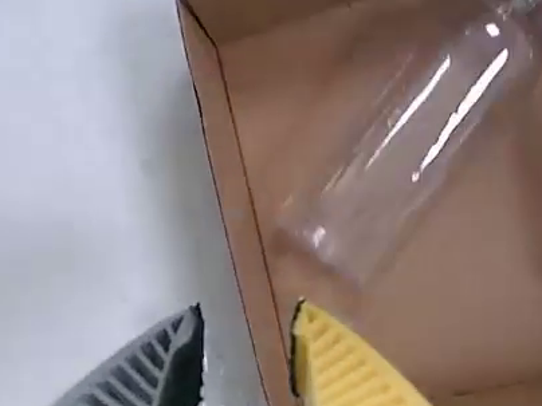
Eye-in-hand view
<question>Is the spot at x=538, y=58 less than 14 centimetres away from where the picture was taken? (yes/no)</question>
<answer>No</answer>
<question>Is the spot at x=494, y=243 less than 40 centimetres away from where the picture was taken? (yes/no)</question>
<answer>Yes</answer>
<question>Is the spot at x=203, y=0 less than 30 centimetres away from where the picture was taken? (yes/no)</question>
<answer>Yes</answer>
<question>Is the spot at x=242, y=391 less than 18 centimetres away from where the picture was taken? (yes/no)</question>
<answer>No</answer>
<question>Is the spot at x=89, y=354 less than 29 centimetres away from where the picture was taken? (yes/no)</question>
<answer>Yes</answer>
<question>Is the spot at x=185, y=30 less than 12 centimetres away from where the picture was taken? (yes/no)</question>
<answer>No</answer>
